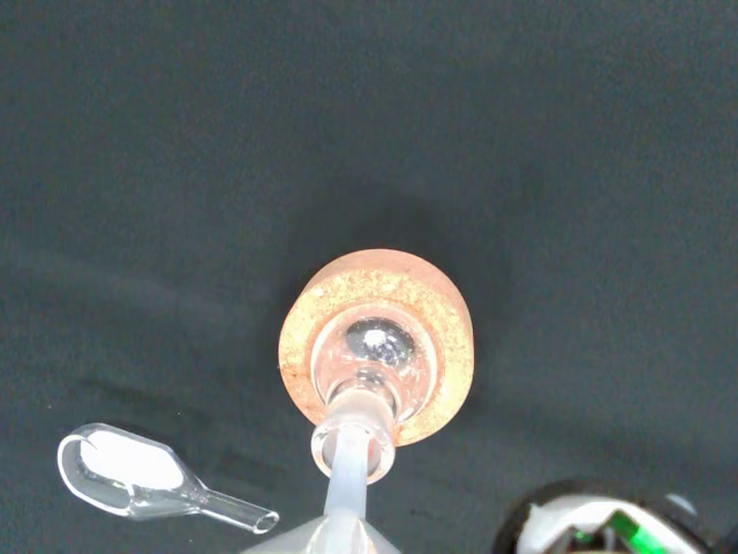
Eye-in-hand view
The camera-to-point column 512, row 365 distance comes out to 12 inches.
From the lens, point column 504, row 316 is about 12 inches away.
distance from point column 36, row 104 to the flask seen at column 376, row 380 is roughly 7 inches
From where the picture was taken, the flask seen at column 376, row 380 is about 10 inches away.
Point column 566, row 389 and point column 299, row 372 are 5 inches apart.
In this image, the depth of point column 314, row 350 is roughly 11 inches.
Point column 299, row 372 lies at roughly 11 inches from the camera.
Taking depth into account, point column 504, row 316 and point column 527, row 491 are 3 inches apart.
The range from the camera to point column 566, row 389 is 12 inches.
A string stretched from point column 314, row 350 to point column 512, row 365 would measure 3 inches.
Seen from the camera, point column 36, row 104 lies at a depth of 12 inches.
